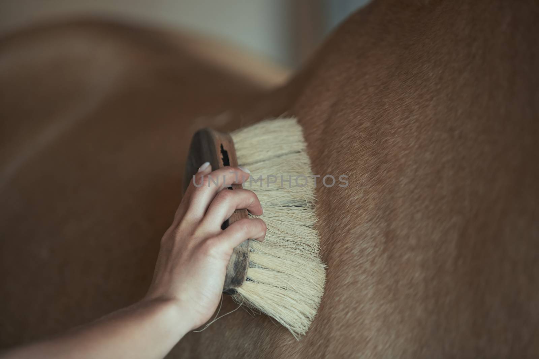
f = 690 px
the wooden brush handle width across: 60 millimetres
the grooming brush maximum length: 212 millimetres
sensor-to-grooming brush distance: 687 millimetres
the wooden brush handle span: 165 millimetres
